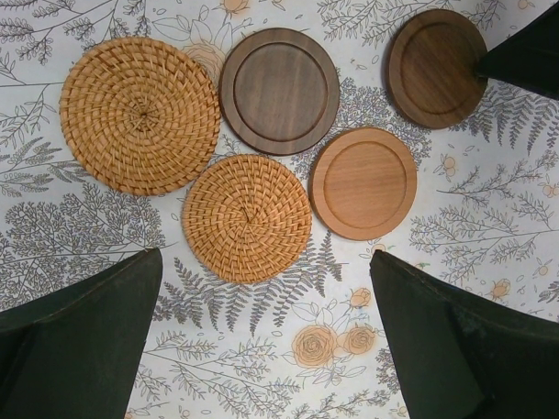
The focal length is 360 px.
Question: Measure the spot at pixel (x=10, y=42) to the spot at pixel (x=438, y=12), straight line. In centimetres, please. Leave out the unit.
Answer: 30.3

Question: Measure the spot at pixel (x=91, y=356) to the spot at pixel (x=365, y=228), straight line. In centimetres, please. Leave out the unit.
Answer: 23.6

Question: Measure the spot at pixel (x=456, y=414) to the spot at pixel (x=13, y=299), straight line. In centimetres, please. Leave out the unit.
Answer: 29.0

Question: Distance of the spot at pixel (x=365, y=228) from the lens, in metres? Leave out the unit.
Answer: 0.293

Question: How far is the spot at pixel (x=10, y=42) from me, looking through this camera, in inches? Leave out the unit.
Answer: 9.0

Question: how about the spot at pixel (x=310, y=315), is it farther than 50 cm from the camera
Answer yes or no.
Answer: No.

